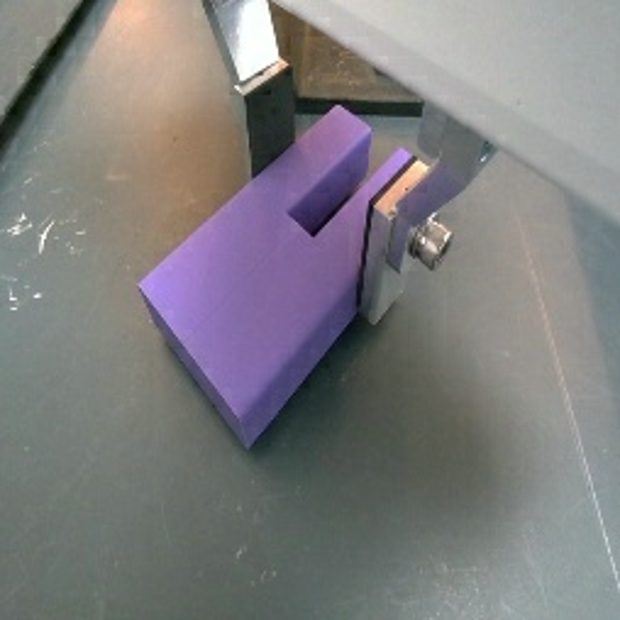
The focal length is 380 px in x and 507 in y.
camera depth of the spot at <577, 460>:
121 mm
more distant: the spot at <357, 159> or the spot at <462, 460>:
the spot at <357, 159>
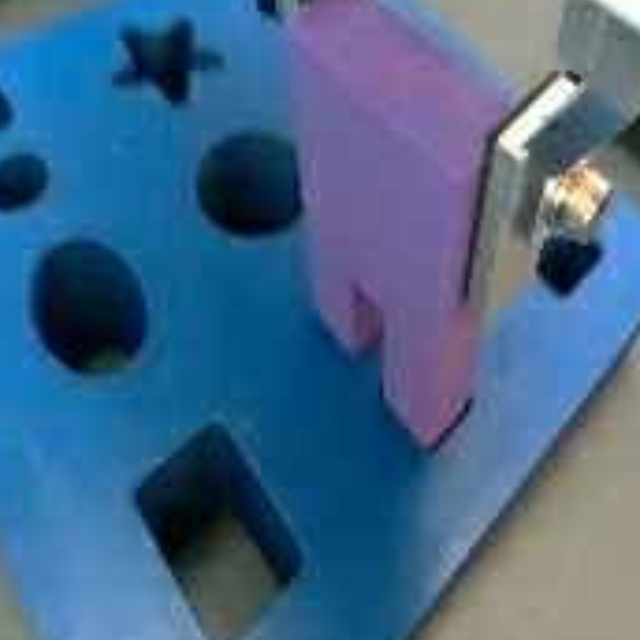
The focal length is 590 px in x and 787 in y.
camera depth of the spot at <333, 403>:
178 mm
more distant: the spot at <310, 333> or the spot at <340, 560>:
the spot at <310, 333>
